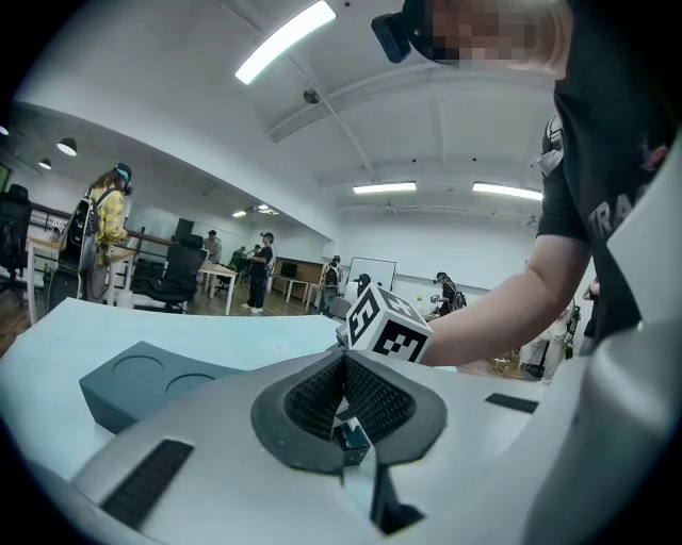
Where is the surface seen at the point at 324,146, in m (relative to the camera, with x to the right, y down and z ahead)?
(-0.356, -2.453, 2.683)

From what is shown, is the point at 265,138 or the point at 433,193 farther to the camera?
the point at 433,193

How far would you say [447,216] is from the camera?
11.273ft

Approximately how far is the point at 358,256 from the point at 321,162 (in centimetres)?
250.9

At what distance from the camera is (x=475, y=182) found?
1896 mm

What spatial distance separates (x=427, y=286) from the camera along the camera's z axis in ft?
11.433

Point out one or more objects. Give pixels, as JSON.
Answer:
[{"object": "box", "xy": [150, 384]}]

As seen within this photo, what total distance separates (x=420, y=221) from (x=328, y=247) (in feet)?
8.775

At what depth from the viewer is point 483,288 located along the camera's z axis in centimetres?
290.2

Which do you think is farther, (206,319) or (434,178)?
(434,178)

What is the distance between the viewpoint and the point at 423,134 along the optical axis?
6.425ft

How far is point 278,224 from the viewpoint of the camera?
225.29 inches

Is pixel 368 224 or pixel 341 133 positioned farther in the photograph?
pixel 368 224

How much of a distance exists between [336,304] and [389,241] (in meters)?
2.458

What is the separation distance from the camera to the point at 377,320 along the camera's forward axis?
5.14 inches

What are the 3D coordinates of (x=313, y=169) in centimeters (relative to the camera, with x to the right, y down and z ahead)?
(-68.6, -242.0, 343.4)

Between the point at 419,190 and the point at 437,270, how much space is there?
189.2cm

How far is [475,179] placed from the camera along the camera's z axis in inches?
83.04
